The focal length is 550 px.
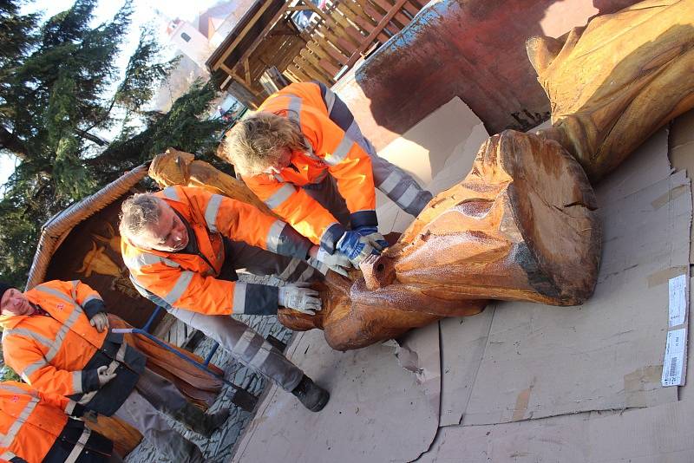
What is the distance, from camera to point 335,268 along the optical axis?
2.96 meters

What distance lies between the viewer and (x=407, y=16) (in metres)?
6.46

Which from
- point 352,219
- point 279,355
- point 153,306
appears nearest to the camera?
point 352,219

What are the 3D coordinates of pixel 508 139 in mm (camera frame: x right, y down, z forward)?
(607, -347, 2076)

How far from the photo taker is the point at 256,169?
2664 mm

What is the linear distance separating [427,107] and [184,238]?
1992 mm

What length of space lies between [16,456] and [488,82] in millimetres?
3822

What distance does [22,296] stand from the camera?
3637mm

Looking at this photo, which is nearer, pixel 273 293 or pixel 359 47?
pixel 273 293

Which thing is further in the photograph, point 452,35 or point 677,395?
point 452,35

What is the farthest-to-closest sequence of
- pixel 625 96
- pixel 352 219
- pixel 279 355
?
pixel 279 355
pixel 352 219
pixel 625 96

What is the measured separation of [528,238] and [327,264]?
4.21 feet

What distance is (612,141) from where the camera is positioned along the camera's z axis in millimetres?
2309

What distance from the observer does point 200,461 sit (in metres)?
3.88

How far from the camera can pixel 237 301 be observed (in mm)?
3111

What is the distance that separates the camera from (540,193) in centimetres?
207

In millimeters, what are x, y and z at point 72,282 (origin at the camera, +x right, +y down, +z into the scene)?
(-2003, 370, 4035)

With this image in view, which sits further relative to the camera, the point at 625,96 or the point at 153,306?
the point at 153,306

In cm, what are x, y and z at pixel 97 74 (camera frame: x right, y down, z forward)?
(-376, -236, 834)

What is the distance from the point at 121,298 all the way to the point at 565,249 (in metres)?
5.03

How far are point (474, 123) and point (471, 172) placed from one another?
1629 mm

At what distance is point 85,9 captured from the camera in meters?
8.64

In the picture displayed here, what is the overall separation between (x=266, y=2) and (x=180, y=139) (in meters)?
2.75
